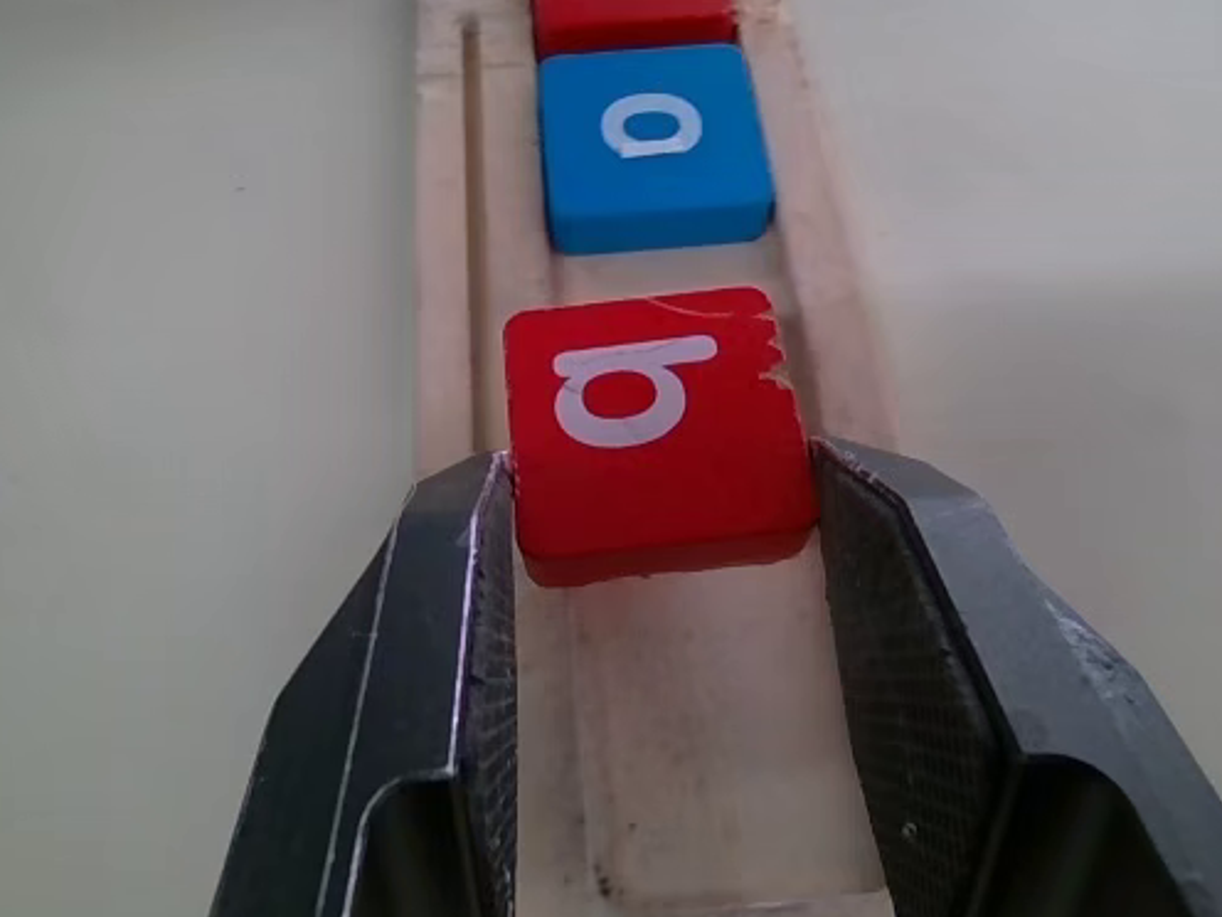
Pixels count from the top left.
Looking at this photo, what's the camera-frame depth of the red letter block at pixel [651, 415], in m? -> About 0.102 m
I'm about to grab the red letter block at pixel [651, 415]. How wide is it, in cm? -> About 3.0 cm
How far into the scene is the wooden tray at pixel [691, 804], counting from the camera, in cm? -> About 10.6 cm
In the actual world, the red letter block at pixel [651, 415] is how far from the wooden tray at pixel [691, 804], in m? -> About 0.043 m
